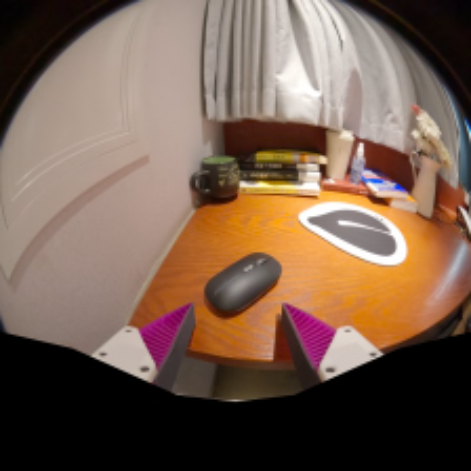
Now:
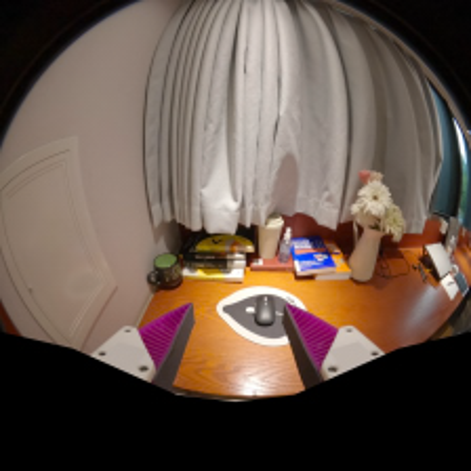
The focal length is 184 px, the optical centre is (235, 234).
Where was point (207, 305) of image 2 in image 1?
[283, 217]
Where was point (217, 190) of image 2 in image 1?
[294, 78]
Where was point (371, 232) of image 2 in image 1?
[430, 162]
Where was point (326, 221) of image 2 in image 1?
[395, 142]
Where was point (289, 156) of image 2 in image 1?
[355, 72]
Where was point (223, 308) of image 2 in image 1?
[308, 219]
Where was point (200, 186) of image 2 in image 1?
[275, 71]
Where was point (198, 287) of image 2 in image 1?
[262, 200]
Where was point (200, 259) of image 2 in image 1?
[262, 169]
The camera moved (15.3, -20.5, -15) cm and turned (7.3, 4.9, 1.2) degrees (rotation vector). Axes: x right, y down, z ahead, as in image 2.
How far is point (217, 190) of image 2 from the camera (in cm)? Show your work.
Match in image 1: (294, 78)
Lens distortion: too large to triangulate
Depth ~ 49.3 cm
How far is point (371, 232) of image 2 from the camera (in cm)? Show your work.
Match in image 1: (430, 162)
Lens distortion: too large to triangulate
Depth ~ 50.0 cm
